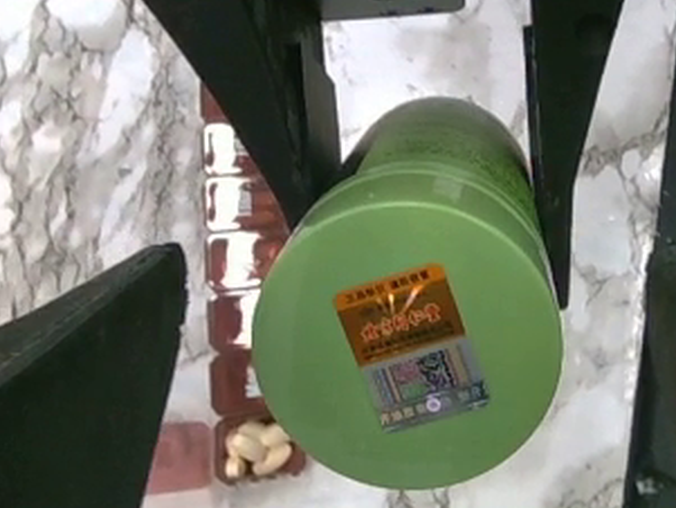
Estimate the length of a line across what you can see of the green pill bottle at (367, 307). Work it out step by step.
True span ≈ 4.7 cm
Opposite edges: (254, 333), (545, 267)
Span in the image = sqrt((545 - 254)^2 + (333 - 267)^2) = 298 px
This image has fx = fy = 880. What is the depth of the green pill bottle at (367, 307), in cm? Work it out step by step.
Depth = focal length * true span / span in the image = 880 * 4.7 / 298 = 13.9 cm
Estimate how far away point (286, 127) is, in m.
0.187
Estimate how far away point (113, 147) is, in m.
0.460
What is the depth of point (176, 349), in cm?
14.6
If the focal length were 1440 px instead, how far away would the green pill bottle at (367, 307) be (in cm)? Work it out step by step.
Depth = focal length * true span / span in the image = 1440 * 4.7 / 298 = 22.7 cm
